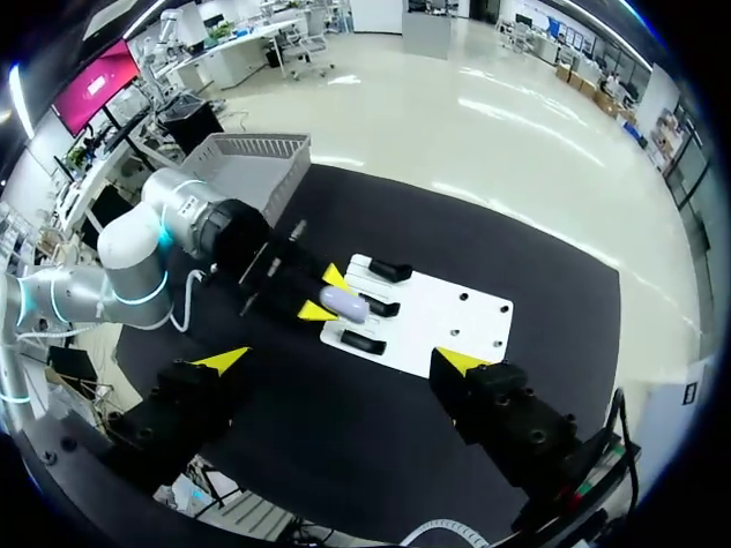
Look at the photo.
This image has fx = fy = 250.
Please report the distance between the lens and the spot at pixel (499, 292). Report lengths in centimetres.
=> Looks like 38 centimetres.
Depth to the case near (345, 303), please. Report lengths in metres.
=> Somewhere near 0.22 metres.
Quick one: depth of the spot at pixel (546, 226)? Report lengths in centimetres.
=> The camera is 122 centimetres from the spot at pixel (546, 226).
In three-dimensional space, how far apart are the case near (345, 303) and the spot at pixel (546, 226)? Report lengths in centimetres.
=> Close to 158 centimetres.
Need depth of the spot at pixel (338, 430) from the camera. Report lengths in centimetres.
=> Depth: 31 centimetres.
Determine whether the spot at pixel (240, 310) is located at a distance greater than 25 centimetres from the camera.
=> Yes.
